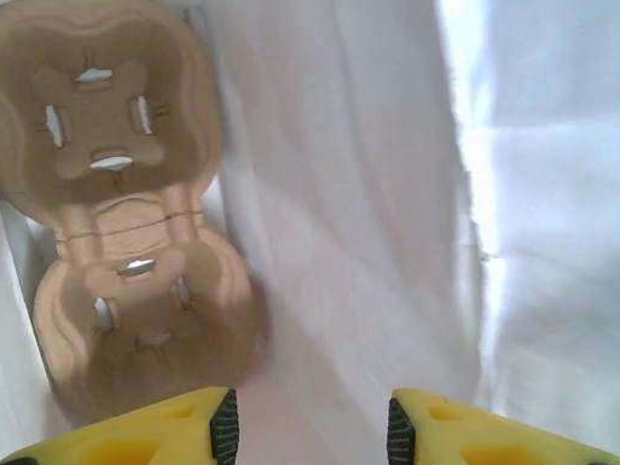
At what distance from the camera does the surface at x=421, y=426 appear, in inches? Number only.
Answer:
2.8
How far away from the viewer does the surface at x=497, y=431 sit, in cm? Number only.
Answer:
7.0
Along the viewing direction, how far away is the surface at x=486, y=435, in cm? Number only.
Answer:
6.9
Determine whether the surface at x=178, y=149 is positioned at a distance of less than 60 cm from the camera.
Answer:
yes
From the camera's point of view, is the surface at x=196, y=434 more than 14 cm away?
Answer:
no
